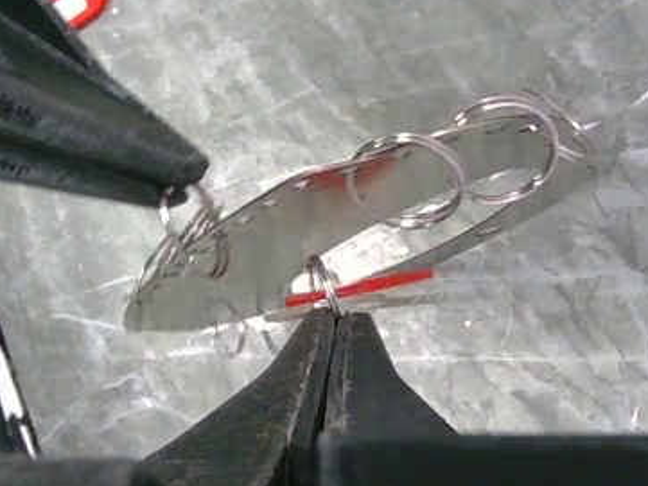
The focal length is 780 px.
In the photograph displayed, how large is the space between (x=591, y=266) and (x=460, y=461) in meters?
0.243

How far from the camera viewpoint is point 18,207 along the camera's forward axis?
14.65 inches

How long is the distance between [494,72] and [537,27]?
0.022 meters

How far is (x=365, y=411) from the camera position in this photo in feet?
0.303

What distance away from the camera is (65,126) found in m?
0.136

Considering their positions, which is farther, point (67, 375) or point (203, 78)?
point (67, 375)

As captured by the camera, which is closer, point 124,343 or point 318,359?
point 318,359

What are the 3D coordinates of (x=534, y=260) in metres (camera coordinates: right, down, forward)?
(0.074, 0.006, 0.269)

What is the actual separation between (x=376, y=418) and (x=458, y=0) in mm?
229

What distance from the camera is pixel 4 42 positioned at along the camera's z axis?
146mm

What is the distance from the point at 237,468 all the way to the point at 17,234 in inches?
12.90

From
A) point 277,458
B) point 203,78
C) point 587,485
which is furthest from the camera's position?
point 203,78

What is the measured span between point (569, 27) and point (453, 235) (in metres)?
0.084

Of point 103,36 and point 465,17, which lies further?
point 103,36

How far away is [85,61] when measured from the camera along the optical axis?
6.18 inches

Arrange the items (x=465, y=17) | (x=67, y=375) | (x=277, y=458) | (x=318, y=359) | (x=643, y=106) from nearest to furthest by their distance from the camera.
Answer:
(x=277, y=458) → (x=318, y=359) → (x=643, y=106) → (x=465, y=17) → (x=67, y=375)

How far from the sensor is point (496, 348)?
273 millimetres

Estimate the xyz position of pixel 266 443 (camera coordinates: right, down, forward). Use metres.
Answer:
(-0.006, 0.021, 0.083)

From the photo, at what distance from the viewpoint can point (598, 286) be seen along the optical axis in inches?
10.21

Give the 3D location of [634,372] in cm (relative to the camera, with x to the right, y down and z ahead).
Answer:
(10.3, 4.3, 25.3)

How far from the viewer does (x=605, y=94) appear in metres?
0.261

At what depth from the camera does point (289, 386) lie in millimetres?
103

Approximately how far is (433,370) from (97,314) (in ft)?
0.508
